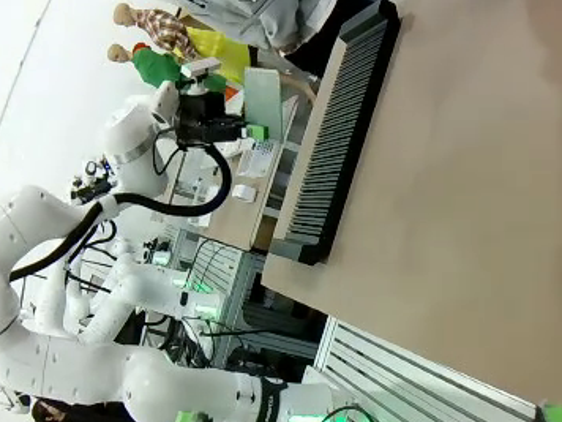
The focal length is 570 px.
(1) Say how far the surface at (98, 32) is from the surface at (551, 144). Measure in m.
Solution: 5.28
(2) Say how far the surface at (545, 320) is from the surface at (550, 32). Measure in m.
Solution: 0.32
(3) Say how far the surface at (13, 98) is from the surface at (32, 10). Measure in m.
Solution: 0.84
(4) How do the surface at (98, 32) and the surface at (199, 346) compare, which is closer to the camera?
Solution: surface at (199, 346)
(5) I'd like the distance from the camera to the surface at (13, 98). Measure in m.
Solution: 4.84
